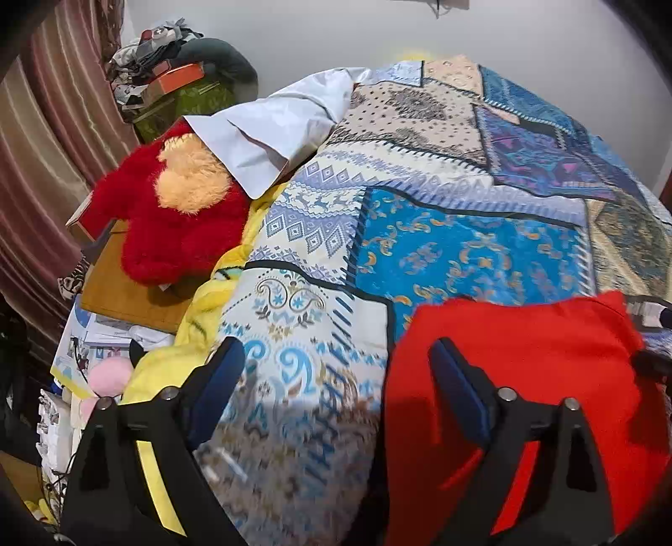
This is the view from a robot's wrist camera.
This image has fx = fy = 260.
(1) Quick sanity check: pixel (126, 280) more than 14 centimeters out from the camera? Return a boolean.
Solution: true
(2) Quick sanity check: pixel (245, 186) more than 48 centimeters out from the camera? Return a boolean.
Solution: false
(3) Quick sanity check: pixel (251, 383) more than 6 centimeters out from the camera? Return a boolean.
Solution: true
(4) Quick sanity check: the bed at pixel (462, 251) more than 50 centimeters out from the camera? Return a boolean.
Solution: false
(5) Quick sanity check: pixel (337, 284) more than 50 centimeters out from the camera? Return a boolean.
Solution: false
